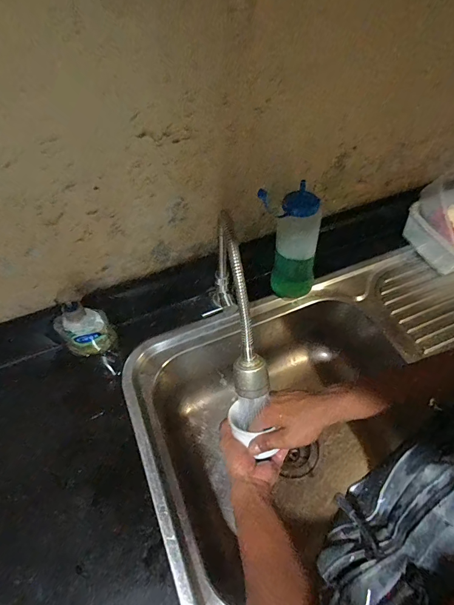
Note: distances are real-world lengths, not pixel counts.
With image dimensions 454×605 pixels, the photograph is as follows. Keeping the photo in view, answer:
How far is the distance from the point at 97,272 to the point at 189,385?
0.32 meters

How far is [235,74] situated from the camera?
1.461 feet

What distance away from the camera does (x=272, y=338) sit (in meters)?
0.87

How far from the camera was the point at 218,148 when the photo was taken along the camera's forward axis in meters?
0.52

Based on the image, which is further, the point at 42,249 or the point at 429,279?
the point at 429,279

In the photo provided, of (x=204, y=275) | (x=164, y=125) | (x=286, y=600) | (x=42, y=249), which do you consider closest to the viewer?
(x=286, y=600)

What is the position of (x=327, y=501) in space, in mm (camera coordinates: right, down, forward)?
(194, 385, 678)

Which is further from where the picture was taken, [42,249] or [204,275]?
[204,275]

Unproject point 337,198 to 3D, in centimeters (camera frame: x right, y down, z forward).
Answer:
(21.9, -20.7, 69.8)

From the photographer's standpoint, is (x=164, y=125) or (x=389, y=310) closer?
(x=164, y=125)

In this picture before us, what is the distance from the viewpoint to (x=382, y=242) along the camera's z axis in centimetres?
81.3

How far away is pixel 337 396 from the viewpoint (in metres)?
0.47

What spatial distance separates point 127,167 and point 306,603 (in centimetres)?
53.0

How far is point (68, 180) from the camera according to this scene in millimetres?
458

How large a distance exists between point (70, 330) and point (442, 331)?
67.5cm

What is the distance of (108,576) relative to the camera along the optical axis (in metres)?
0.46

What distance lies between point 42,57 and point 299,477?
0.77 meters

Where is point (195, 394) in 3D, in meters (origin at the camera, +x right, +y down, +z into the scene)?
(-0.068, 0.202, 0.766)

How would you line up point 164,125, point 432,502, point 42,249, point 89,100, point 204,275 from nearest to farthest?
point 432,502, point 89,100, point 164,125, point 42,249, point 204,275

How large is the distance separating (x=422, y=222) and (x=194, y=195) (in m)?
0.47

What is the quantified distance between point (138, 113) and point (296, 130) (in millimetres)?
247

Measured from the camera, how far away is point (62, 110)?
1.308 feet

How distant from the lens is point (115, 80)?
39.5 cm
